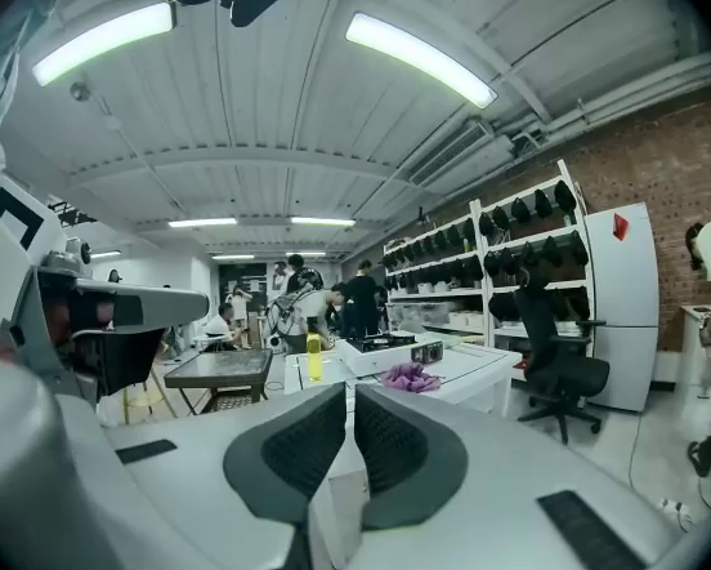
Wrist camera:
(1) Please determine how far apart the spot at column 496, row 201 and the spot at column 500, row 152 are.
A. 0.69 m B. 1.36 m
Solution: A.
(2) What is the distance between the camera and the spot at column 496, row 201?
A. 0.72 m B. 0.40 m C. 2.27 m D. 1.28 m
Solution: C.
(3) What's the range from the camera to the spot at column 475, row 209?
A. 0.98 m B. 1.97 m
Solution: B.
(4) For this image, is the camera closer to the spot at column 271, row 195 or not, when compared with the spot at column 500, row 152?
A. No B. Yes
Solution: A.
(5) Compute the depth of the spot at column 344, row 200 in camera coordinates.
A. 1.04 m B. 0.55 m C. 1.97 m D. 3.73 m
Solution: D.
